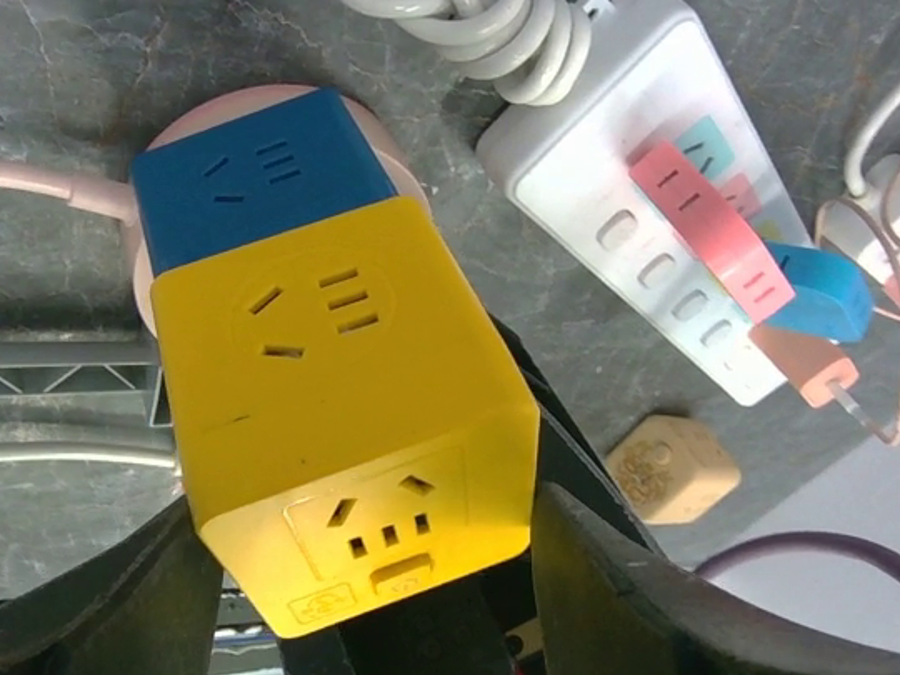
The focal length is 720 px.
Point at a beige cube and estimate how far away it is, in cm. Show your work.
Location: (672, 467)
Edges: (636, 427), (706, 510)
Size in pixels = √((706 - 636)² + (510 - 427)²) = 109 px
Real size ≈ 7.4 cm
Distance from the camera = focal length × real size / size in pixels = 720 × 7.4 / 109 = 48.9 cm
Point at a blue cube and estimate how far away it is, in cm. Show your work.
Location: (274, 170)
Edges: (142, 216), (364, 140)
Size in pixels = √((364 - 142)² + (216 - 140)²) = 235 px
Real size ≈ 5.5 cm
Distance from the camera = focal length × real size / size in pixels = 720 × 5.5 / 235 = 16.9 cm
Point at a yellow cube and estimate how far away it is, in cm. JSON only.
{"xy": [352, 400], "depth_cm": 11.8}
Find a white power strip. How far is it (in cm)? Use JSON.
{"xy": [652, 95], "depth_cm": 23.5}
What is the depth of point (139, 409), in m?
0.303
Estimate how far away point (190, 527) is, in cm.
11.6
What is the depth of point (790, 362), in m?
0.366
